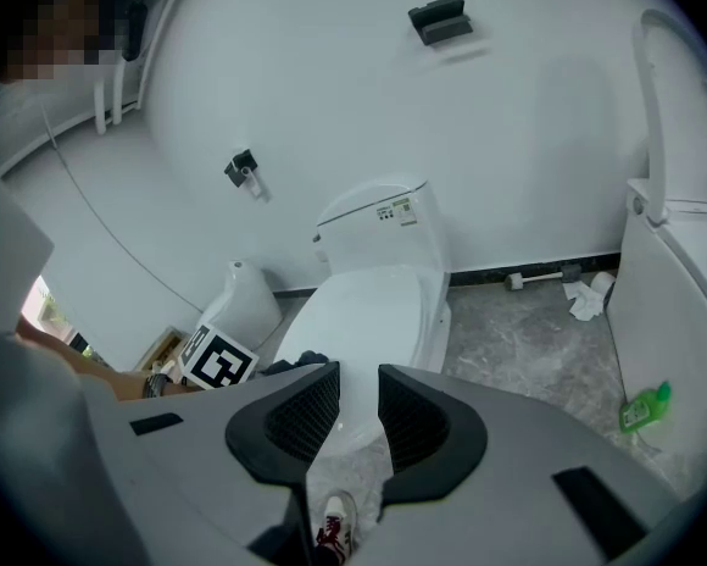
1. Which one is closer to the lens, the lid at (369, 309) or the point at (260, 238), in this image?
The lid at (369, 309)
2. Give me the range from the camera to the point at (378, 336). [inches]
13.2 inches
3. Tell me the depth offset from the point at (340, 336) to the point at (350, 292). [inches]
3.5 inches
4. Calculate the distance from the lid at (369, 309) to the point at (202, 317). [inches]
54.6 inches
5. How much farther off is the point at (200, 229) than the point at (512, 211)? [inches]
34.2 inches
6. From the camera, how far is the point at (202, 317)? [inches]
45.0 inches
7. Calculate the distance from the point at (512, 211) to the point at (350, 292). [inches]
27.2 inches
8. What is the Euclidean distance between the point at (340, 336) and the point at (260, 238)? [inches]
47.4 inches
